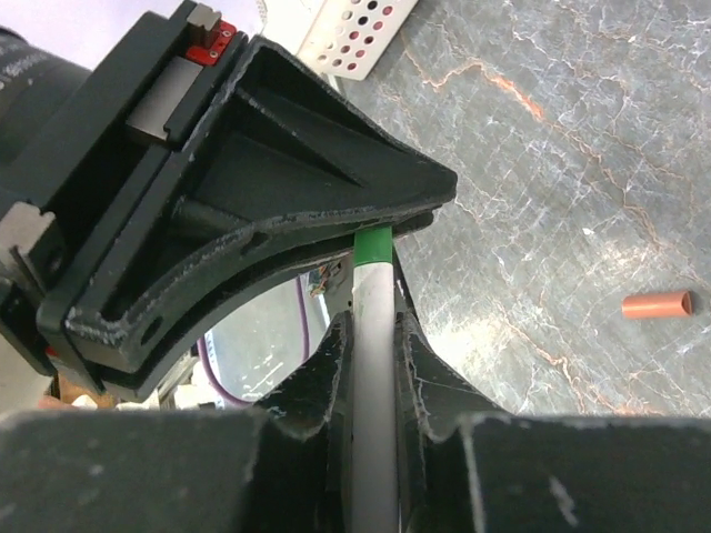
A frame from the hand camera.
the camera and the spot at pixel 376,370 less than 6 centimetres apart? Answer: No
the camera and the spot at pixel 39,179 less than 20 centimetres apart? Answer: Yes
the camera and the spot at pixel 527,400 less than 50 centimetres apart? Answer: Yes
